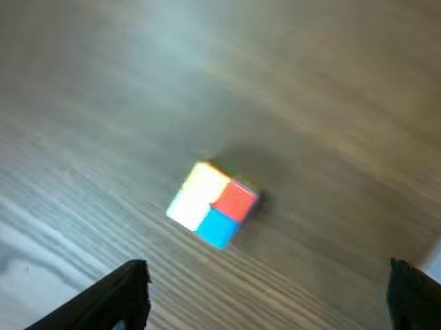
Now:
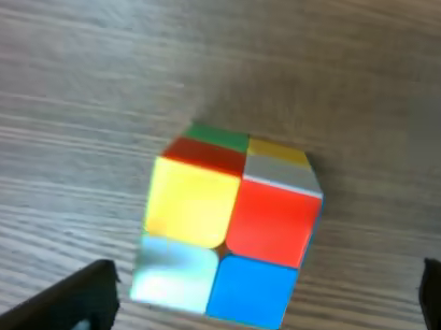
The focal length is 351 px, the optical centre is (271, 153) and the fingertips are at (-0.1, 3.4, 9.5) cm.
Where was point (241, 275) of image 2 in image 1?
[215, 219]
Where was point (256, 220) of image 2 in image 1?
[228, 197]
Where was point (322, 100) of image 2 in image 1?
[277, 170]
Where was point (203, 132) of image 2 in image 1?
[219, 162]
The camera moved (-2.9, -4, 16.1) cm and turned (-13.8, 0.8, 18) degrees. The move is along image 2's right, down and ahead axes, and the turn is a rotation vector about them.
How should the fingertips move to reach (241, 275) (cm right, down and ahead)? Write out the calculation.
Match in image 1: (215, 219)
Lens distortion: small
Corrected for the turn = (215, 219) rotated by (13.8, -0.8, -18) degrees = (221, 150)
Parallax in y = 150 - 275 = -125 px
Pixels from centre = 150 - 153 = -3 px
Depth = (focal length × move down - pixels from centre × move ahead) / parallax = (351 × (-4) - (-3) × 16.1) / (-125) = (-1404 - (-48.3)) / (-125) = -1355.7 / (-125) = 10.8 cm
Right of the camera = (x - centre x) × depth / focal length = (241 - 271) × 10.8 / 351 = -0.9 cm
Down from the camera = (y - centre y) × depth / focal length = (275 - 153) × 10.8 / 351 = 3.8 cm
Offset = (right, down, depth) - fingertips = (-0.9, 3.8, 10.8) - (-0.1, 3.4, 9.5) = (-0.8, 0.4, 1.3) cm
If I closed now, would that point be between the fingertips? maybe
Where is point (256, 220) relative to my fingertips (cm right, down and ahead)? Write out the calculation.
Match in image 1: (228, 197)
Lens distortion: small
Corrected for the turn = (228, 197) rotated by (13.8, -0.8, -18) degrees = (226, 125)
Parallax in y = 125 - 220 = -95 px
Pixels from centre = 125 - 153 = -28 px
Depth = (focal length × move down - pixels from centre × move ahead) / parallax = (351 × (-4) - (-28) × 16.1) / (-95) = (-1404 - (-450.8)) / (-95) = -953.2 / (-95) = 10.0 cm
Right of the camera = (x - centre x) × depth / focal length = (256 - 271) × 10.0 / 351 = -0.4 cm
Down from the camera = (y - centre y) × depth / focal length = (220 - 153) × 10.0 / 351 = 1.9 cm
Offset = (right, down, depth) - fingertips = (-0.4, 1.9, 10.0) - (-0.1, 3.4, 9.5) = (-0.3, -1.5, 0.5) cm
If I closed now, would that point be between the fingertips? maybe
